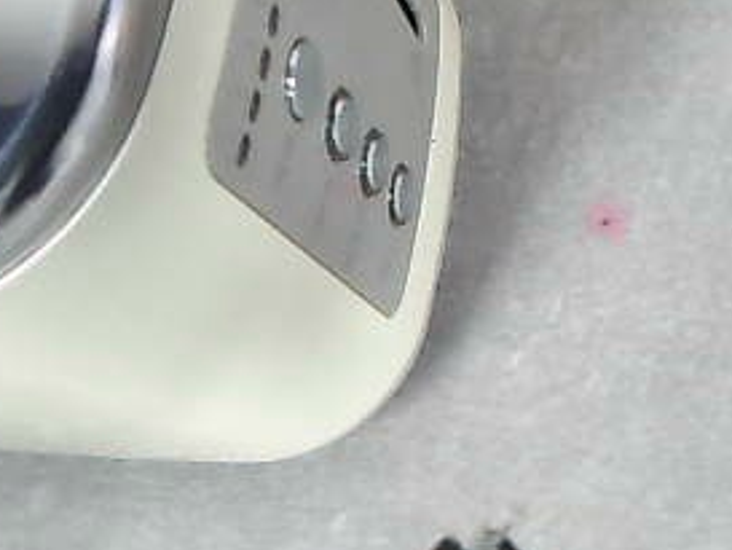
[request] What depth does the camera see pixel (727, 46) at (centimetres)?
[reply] 32.9
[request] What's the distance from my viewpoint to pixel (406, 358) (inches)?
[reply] 12.0
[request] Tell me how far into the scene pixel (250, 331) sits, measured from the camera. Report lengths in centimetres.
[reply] 23.3
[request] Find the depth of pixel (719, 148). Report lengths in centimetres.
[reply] 32.2
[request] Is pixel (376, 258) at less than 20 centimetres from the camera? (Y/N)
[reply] N
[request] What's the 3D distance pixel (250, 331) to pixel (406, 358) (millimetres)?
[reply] 79
